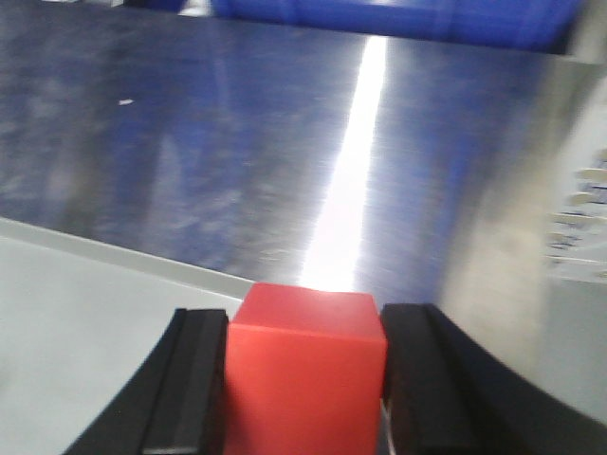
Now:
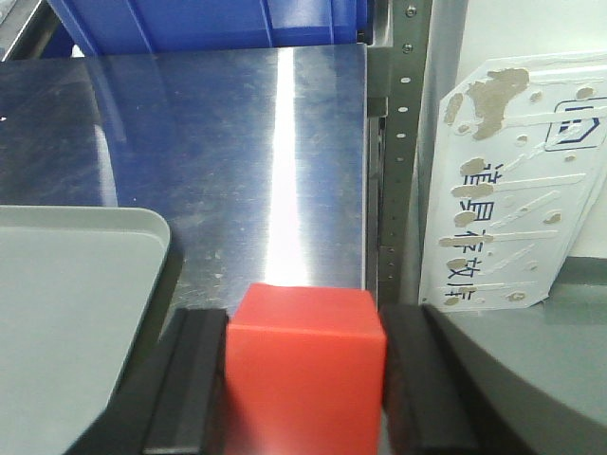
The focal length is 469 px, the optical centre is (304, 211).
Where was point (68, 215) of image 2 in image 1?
[216, 279]
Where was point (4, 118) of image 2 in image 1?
[128, 101]
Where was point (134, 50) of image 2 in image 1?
[269, 16]
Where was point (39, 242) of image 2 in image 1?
[183, 297]
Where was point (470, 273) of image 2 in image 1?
[561, 247]
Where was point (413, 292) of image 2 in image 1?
hidden
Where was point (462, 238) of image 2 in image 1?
[568, 216]
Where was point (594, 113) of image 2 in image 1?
out of view
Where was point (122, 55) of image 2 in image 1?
[257, 23]
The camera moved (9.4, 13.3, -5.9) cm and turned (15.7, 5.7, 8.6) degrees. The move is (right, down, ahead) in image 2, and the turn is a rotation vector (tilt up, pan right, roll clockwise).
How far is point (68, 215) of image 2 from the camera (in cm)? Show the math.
Match in image 1: (216, 279)
Lens distortion: small
Without the rotation = (216, 279) rotated by (-15.7, -5.7, -8.6) degrees = (179, 441)
Disparity in y = 441 - 215 = 226 px
Pixels from centre = 441 - 211 = 230 px
Depth = (focal length × move down - pixels from centre × move ahead) / disparity = (469 × 13.3 - 230 × (-5.9)) / 226 = (6237.7 - (-1357)) / 226 = 7594.7 / 226 = 33.6 cm
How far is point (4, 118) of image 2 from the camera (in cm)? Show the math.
Match in image 1: (128, 101)
Lens distortion: small
Without the rotation = (128, 101) rotated by (-15.7, -5.7, -8.6) degrees = (71, 261)
Disparity in y = 261 - 118 = 143 px
Pixels from centre = 261 - 211 = 50 px
Depth = (focal length × move down - pixels from centre × move ahead) / disparity = (469 × 13.3 - 50 × (-5.9)) / 143 = (6237.7 - (-295)) / 143 = 6532.7 / 143 = 45.7 cm
